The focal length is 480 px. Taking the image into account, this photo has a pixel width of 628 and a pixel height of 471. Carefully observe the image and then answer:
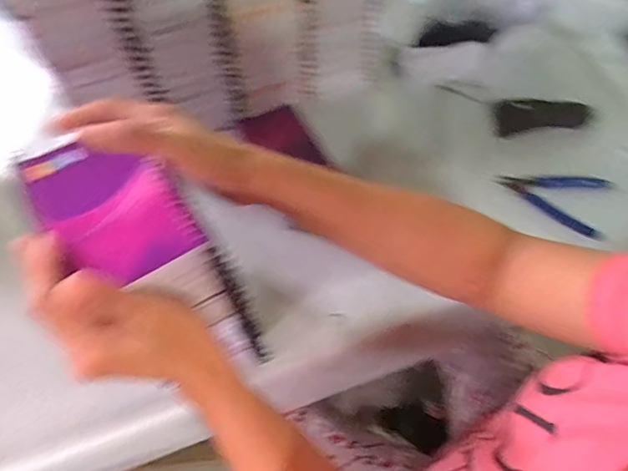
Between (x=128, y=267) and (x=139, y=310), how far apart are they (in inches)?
1.25

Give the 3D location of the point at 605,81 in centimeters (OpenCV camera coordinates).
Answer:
(39.0, -20.6, 64.3)

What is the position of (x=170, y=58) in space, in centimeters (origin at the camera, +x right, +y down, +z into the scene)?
(-15.9, -19.7, 53.5)

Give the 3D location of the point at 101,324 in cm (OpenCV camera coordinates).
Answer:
(-11.8, 4.9, 26.8)

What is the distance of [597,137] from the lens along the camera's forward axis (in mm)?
609

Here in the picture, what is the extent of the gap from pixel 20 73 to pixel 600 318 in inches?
31.28

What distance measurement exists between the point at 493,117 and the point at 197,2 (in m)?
0.386

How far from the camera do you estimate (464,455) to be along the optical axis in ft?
1.098

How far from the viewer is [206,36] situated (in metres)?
0.528

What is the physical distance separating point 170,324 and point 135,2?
347 millimetres

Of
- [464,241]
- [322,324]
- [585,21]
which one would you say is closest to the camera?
[464,241]

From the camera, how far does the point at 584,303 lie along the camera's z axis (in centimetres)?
30.3

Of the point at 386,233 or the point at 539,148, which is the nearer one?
the point at 386,233

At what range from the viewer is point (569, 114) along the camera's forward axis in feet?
2.007

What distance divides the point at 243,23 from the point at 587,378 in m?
0.468

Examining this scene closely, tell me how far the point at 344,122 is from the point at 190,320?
373mm

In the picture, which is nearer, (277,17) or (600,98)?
(277,17)

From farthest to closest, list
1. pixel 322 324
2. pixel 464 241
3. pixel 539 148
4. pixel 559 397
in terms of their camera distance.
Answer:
pixel 539 148 > pixel 322 324 > pixel 464 241 > pixel 559 397

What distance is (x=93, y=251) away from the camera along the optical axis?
30.2 cm

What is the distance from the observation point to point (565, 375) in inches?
12.53

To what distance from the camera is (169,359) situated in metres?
0.300

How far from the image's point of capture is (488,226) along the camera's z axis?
35.7cm

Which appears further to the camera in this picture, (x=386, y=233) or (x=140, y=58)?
(x=140, y=58)
